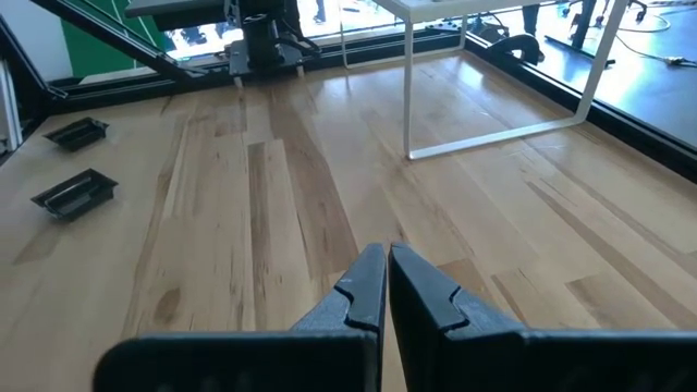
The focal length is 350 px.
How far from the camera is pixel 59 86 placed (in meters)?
0.64

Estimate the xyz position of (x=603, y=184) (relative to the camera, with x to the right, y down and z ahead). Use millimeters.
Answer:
(239, -12, 337)

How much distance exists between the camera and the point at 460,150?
402 mm

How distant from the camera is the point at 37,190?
0.40m

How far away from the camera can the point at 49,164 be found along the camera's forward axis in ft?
1.47

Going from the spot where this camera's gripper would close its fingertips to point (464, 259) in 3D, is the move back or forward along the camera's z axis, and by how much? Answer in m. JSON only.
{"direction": "forward", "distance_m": 0.172}

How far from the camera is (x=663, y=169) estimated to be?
1.138 ft

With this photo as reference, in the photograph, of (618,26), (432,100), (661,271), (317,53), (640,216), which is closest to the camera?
(661,271)

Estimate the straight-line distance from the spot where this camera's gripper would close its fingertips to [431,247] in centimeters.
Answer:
19.4

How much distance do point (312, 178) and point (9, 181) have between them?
0.37 m

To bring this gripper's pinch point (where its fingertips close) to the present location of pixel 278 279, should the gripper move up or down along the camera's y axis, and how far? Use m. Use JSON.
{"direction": "down", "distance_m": 0.046}

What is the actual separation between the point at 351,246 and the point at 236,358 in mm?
268

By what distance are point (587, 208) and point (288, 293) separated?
0.27 meters

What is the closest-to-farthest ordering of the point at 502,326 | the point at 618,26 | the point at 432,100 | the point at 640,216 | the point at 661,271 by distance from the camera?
the point at 502,326
the point at 661,271
the point at 640,216
the point at 618,26
the point at 432,100

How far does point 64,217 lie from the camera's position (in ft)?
1.16

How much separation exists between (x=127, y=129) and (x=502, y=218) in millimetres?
515

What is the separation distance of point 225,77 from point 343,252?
45.4 centimetres

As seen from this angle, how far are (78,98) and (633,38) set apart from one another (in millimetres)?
3955

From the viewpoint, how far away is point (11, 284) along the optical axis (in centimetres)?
29.6

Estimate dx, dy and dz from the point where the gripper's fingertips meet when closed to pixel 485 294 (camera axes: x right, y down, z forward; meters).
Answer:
(0.083, 0.052, 0.146)

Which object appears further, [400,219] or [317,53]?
[317,53]

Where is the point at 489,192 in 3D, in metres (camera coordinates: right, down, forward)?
(0.130, -0.005, 0.342)

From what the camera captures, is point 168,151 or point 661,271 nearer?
point 661,271

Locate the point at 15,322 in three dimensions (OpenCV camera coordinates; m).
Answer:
(-0.258, 0.095, 0.267)

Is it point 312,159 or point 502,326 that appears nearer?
point 502,326

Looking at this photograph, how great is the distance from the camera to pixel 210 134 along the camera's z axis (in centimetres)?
48.0

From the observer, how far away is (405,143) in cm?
38.5
